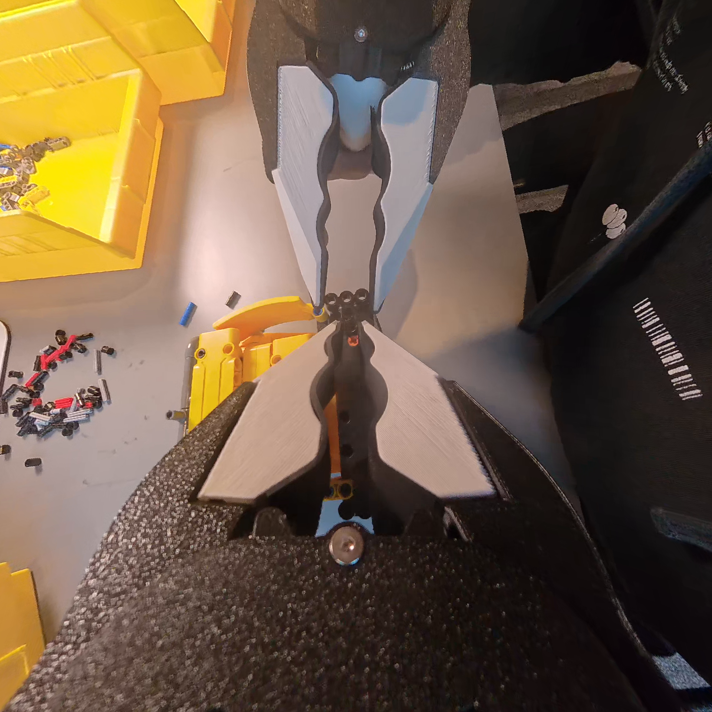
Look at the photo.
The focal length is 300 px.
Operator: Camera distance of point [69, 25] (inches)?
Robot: I'd estimate 10.6 in.
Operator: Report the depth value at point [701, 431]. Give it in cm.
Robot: About 12.7 cm from the camera.
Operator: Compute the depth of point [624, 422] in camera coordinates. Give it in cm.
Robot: Approximately 16.2 cm.
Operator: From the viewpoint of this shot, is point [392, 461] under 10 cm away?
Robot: yes
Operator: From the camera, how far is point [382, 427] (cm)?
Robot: I'd estimate 8.1 cm.
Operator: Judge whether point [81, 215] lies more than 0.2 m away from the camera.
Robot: yes
